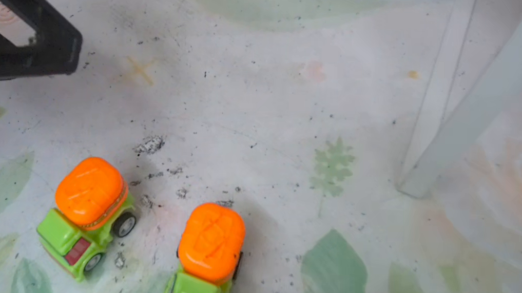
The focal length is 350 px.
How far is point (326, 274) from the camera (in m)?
0.165
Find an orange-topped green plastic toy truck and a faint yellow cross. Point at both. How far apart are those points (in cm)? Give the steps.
Orange-topped green plastic toy truck: at (95, 215), depth ≈ 15.5 cm
Faint yellow cross: at (136, 68), depth ≈ 23.9 cm
Gap across the image ≈ 8.2 cm
Depth gap = 23.9 - 15.5 = 8.4 cm
Straight-line distance = sqrt(gap across the image^2 + depth gap^2) = sqrt(8.2^2 + 8.4^2) = 11.7 cm
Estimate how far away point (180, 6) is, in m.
0.265
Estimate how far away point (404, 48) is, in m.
0.227
